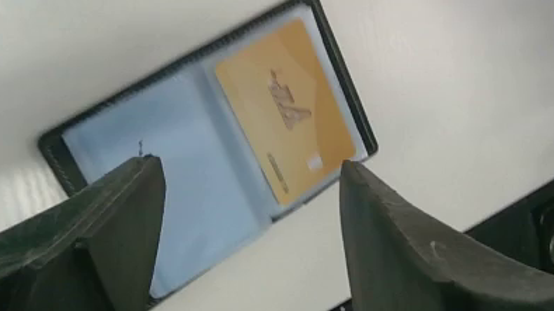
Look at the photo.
[request] I want to know how far the gold card at pixel (x=275, y=83) is from the camera. Measure in inches. No need to be exact.
[reply] 11 inches
[request] Next: overall length of the gold card at pixel (x=275, y=83). Measure in inches. No need to be exact.
[reply] 3 inches
